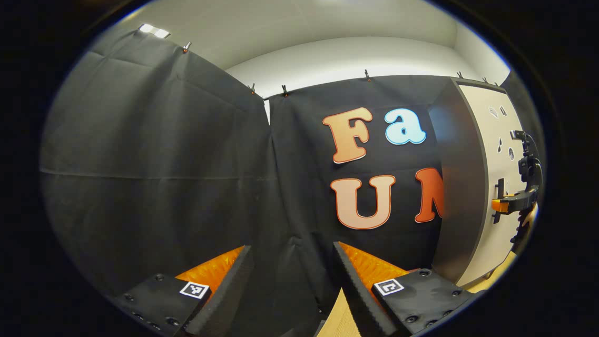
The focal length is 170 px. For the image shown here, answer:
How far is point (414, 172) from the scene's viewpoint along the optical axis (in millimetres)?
703

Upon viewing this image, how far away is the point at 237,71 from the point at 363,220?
2.676m

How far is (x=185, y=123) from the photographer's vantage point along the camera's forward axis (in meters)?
0.430

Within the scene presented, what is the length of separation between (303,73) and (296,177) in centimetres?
145.5

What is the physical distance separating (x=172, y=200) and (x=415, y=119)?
111.4 centimetres

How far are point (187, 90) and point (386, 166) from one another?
3.092 ft

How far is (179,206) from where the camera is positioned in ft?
1.229

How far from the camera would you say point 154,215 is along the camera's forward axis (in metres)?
0.291

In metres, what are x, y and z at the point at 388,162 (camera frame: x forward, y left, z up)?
(0.771, -0.452, 0.032)

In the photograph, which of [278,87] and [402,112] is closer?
[402,112]

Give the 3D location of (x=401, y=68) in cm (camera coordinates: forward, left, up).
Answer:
(119.8, -107.7, 116.7)

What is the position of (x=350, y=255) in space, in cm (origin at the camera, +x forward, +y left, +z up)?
(12.0, -4.4, -8.2)

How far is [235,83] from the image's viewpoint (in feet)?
2.322

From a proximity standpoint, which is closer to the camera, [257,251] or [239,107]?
[257,251]

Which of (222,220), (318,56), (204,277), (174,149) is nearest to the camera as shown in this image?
(204,277)

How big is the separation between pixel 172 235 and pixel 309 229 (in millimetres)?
710

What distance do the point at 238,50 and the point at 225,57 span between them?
0.261m

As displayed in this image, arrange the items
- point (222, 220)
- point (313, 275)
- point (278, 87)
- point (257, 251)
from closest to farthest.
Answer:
point (222, 220)
point (257, 251)
point (313, 275)
point (278, 87)

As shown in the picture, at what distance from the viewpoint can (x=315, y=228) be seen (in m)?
0.905

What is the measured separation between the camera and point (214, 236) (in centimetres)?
46.0

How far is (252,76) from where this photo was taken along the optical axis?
194.1 centimetres

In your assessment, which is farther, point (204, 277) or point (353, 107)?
point (353, 107)

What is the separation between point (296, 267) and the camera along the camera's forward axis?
0.788 m
